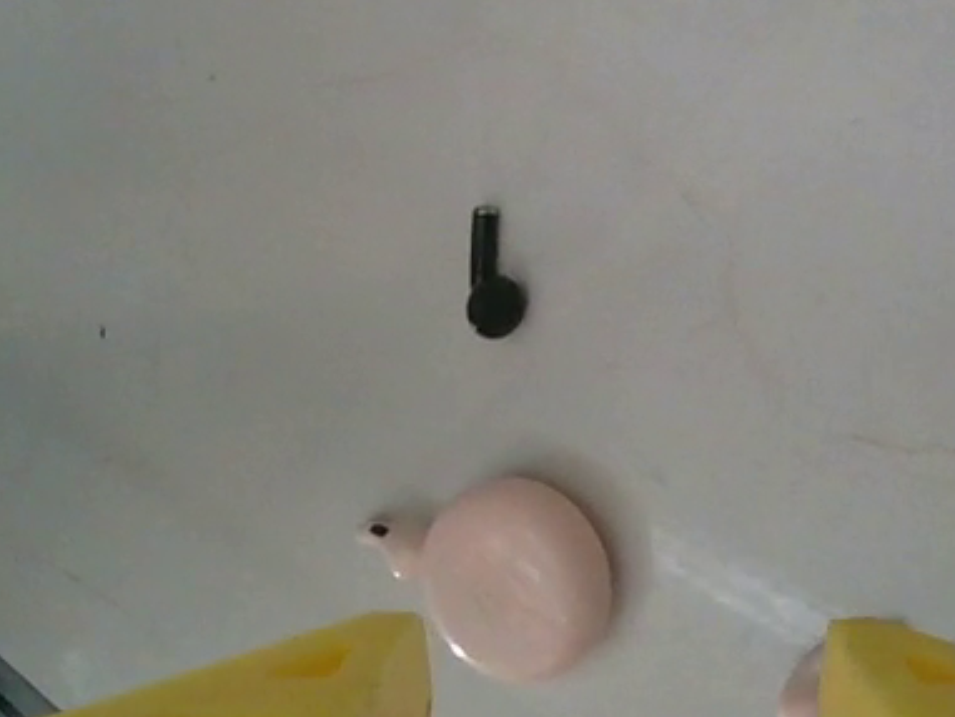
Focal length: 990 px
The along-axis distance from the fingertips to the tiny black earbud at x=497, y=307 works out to 144 mm.
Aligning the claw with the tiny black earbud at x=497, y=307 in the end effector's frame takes 30 mm left and 34 mm down.
